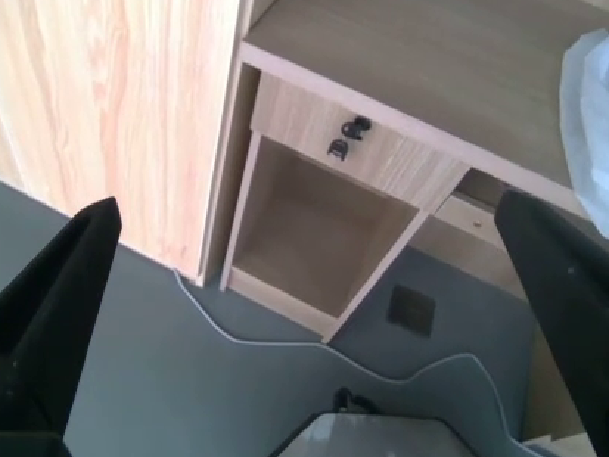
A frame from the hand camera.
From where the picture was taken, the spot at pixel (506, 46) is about 0.685 meters away.
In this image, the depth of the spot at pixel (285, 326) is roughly 1.181 meters.
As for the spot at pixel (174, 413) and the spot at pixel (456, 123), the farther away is the spot at pixel (174, 413).
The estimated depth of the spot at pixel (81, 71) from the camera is 0.743 meters.
